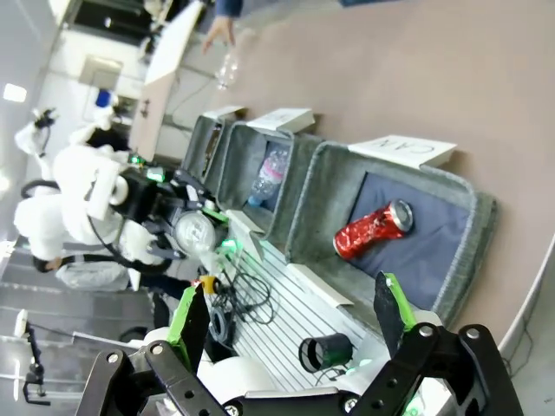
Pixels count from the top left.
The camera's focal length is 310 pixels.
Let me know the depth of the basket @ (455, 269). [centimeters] About 30.5 cm.
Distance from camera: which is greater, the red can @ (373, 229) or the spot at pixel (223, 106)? The spot at pixel (223, 106) is farther.
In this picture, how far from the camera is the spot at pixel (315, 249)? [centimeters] I'd say 57.1 cm.
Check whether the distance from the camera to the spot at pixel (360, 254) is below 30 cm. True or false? false
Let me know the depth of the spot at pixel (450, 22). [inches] Depth: 16.2 in.
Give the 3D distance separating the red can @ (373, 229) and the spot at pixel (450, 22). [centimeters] Around 38.6 cm.
